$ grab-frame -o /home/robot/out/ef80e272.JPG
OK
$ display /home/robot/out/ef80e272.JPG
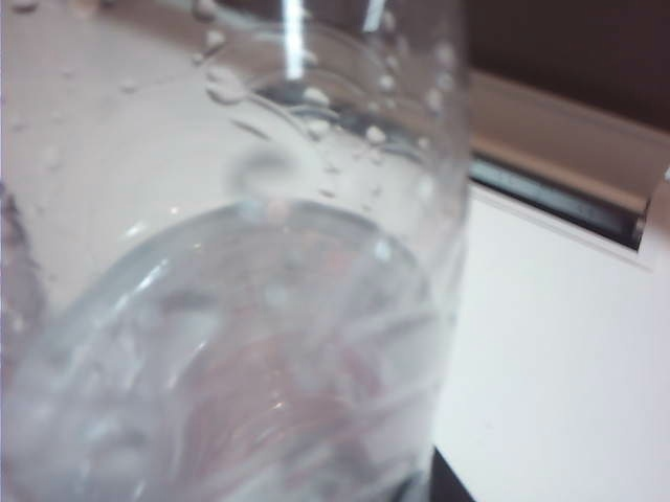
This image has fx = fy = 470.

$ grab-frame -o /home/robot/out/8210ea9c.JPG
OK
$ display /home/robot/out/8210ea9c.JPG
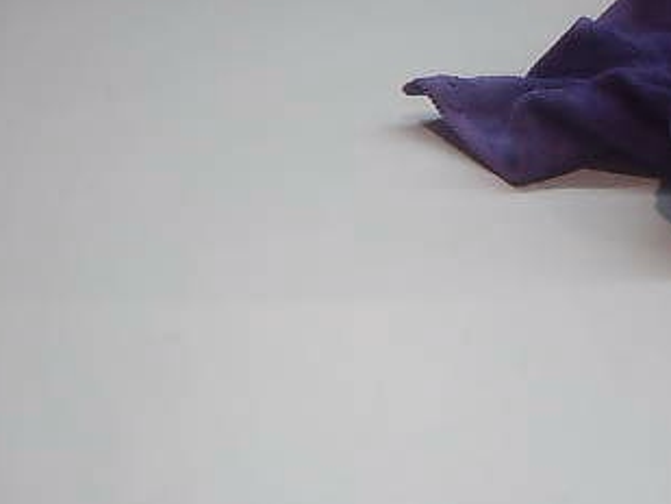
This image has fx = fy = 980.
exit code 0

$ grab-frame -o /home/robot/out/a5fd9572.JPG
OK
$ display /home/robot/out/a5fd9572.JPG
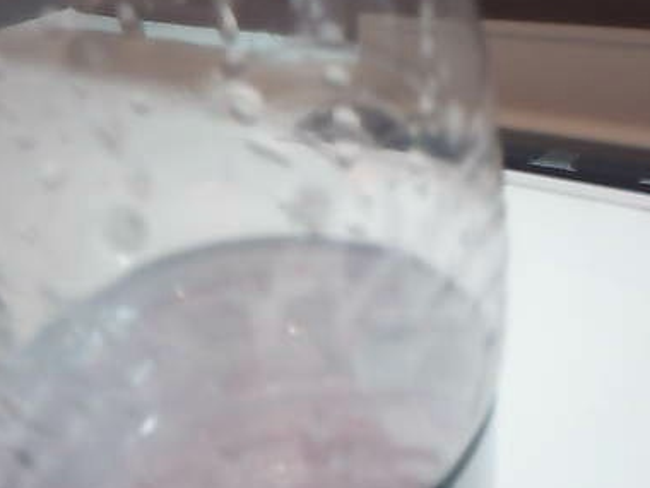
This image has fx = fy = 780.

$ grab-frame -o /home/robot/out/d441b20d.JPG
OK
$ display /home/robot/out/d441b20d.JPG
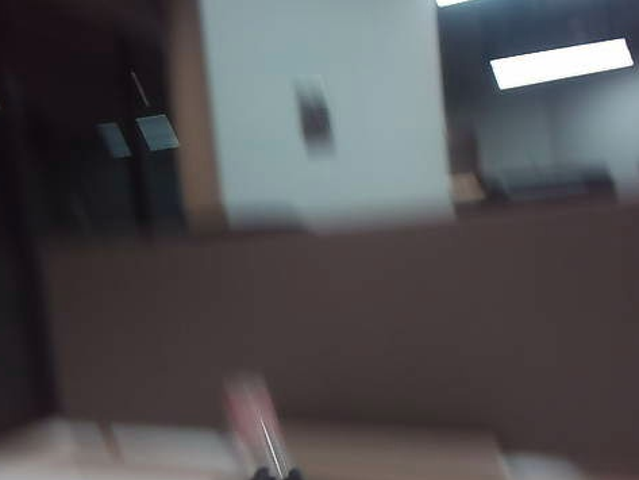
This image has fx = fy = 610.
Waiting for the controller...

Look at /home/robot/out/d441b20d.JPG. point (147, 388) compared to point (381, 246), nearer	point (381, 246)
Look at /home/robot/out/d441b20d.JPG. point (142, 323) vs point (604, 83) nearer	point (142, 323)
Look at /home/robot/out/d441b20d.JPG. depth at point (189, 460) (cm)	94.6
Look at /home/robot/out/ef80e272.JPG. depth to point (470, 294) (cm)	29.4
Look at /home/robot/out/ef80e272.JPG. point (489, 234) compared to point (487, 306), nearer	point (487, 306)
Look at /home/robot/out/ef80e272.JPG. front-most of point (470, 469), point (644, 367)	point (470, 469)
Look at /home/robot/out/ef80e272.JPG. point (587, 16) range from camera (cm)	38.5
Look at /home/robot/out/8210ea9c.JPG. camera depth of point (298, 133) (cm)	44.1
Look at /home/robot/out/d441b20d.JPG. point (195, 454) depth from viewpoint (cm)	96.3
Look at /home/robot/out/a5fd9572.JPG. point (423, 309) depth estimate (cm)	32.2
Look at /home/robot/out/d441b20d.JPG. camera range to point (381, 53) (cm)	131.2
